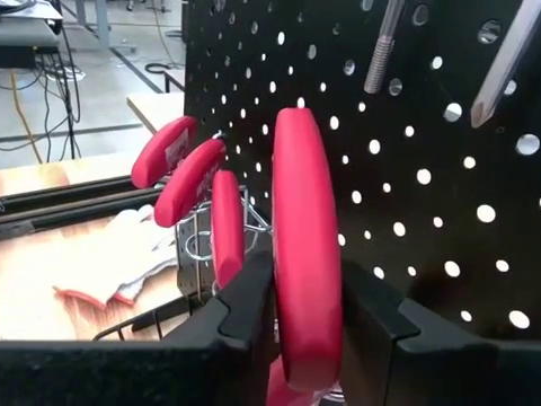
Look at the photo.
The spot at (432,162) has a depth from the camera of 14 centimeters.
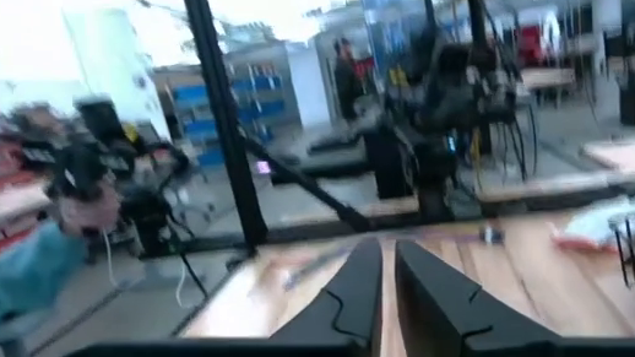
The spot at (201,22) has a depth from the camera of 69 centimeters.
